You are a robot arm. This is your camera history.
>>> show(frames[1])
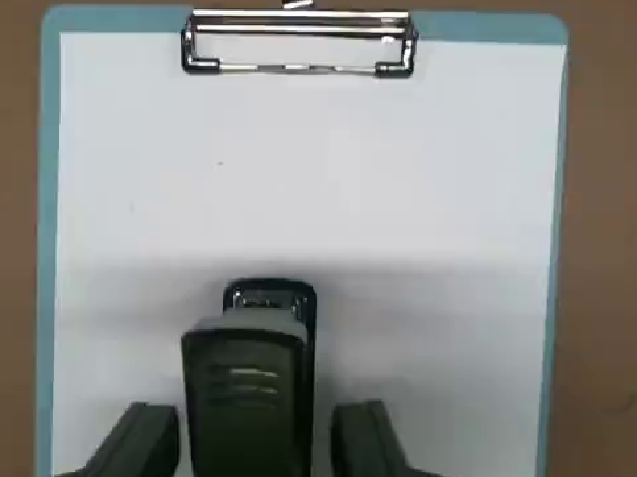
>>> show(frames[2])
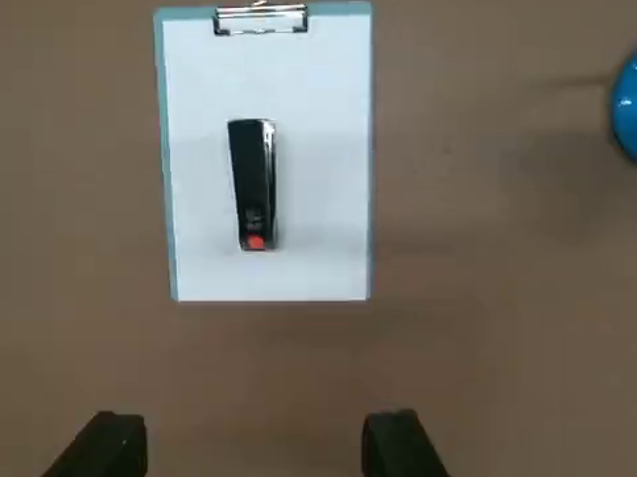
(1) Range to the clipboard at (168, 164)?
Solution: Its depth is about 0.540m.
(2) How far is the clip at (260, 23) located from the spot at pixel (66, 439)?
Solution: approx 0.527m
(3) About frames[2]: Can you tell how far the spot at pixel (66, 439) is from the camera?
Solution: Somewhere near 0.589m.
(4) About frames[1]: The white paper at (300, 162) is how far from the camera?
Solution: The depth is 0.215m.
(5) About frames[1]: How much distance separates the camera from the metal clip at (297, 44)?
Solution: Somewhere near 0.214m.
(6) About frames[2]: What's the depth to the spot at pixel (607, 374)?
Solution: Close to 0.581m.
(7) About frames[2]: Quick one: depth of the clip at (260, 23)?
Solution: Approximately 0.517m.
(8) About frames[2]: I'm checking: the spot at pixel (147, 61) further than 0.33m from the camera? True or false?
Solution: True
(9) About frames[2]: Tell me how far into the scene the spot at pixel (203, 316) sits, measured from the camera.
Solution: The camera is 0.567m from the spot at pixel (203, 316).
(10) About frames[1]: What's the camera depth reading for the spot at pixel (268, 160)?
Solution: 0.214m, roughly.
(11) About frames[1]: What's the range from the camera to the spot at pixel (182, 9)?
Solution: Estimated at 0.215m.
